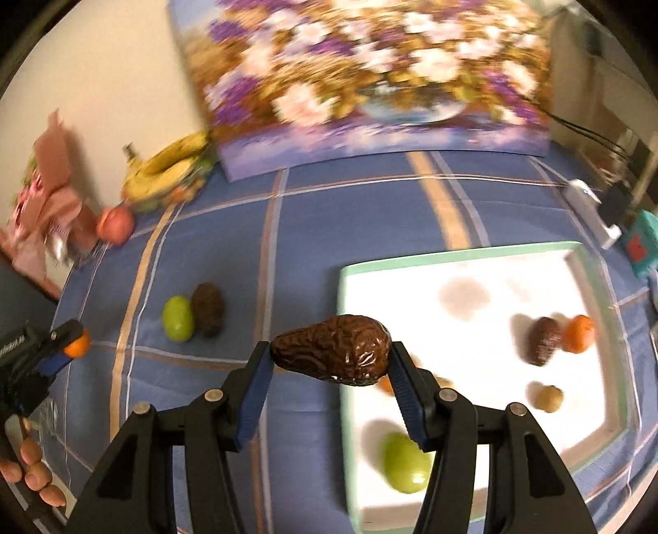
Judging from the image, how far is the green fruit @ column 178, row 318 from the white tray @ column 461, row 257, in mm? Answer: Around 293 mm
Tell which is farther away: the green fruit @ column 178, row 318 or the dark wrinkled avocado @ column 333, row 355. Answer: The green fruit
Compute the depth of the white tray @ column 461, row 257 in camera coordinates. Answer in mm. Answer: Around 216 mm
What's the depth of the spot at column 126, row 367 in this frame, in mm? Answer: Around 245 mm
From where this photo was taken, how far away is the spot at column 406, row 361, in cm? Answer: Around 9 cm
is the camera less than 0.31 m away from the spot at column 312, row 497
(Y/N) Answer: Y
